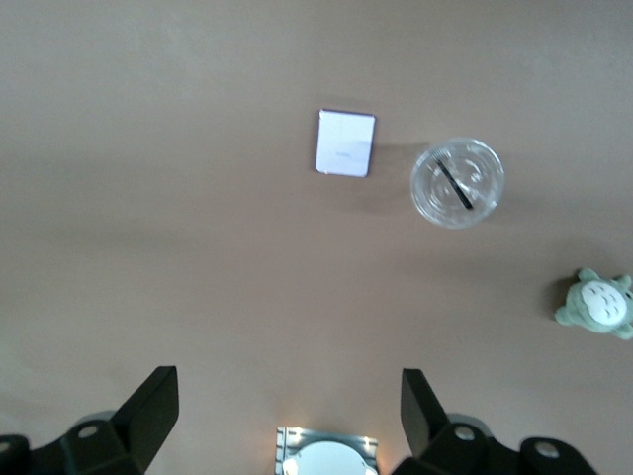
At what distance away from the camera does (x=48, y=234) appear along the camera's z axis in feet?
2.104

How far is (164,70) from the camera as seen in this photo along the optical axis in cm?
53.7

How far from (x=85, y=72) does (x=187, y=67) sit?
153 mm

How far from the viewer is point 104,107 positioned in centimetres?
56.2

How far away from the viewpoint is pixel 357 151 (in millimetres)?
546

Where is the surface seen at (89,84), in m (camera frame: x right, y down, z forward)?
(-0.334, -0.225, 0.552)

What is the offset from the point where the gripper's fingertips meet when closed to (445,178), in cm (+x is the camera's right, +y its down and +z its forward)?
(15.0, -12.6, 25.7)

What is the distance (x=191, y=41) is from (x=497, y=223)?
0.510 meters

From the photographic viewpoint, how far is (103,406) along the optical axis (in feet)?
2.511

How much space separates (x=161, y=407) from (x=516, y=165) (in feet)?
1.809

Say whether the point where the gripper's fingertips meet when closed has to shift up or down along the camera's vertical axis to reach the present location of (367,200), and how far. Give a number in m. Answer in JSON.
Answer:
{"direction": "up", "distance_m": 0.118}

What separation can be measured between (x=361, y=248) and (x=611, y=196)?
366 millimetres

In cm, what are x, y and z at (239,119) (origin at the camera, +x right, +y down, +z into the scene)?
(-11.4, -17.3, 55.1)

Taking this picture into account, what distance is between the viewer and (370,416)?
2.345 ft

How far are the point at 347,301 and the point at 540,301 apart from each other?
30.8 centimetres

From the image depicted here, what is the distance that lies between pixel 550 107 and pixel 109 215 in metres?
0.677

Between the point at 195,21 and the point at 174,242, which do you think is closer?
the point at 195,21

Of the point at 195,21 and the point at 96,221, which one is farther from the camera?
the point at 96,221

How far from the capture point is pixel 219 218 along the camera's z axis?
606 millimetres

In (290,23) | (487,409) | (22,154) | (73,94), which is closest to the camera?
(290,23)

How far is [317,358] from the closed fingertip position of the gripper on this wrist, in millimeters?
540

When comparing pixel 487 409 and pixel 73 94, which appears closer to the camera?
pixel 73 94

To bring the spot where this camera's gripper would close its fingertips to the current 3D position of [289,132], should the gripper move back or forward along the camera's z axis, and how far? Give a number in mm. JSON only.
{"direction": "forward", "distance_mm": 388}

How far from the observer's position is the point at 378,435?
2.395 ft

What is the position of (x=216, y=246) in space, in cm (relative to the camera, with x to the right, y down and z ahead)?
(-16.7, 1.3, 62.3)

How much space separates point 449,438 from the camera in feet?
0.337

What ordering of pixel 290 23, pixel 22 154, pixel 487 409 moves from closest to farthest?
pixel 290 23, pixel 22 154, pixel 487 409
